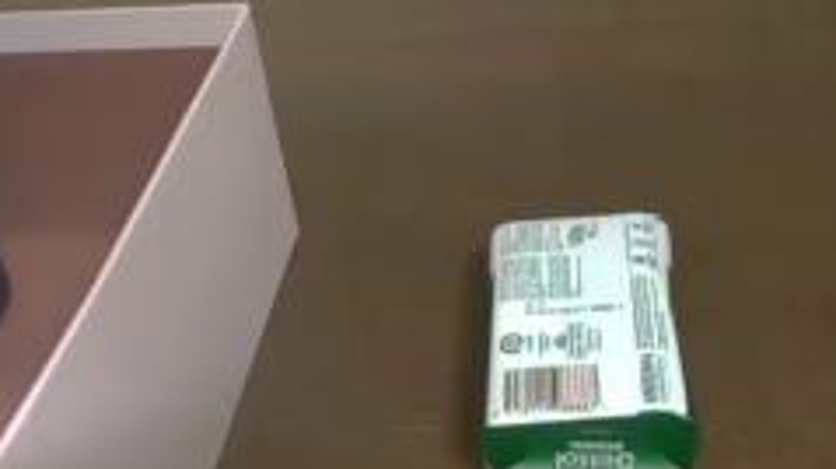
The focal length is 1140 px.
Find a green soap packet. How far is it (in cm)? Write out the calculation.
Pixel: (585, 418)
Opposite edges: (491, 346), (676, 346)
Span in pixels = 676 - 491 = 185 px
Actual span: about 5.1 cm
Distance = focal length * actual span / span in pixels = 1140 * 5.1 / 185 = 31.4 cm
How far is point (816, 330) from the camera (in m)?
0.348
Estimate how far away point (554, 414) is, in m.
0.292
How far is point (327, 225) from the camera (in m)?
0.416
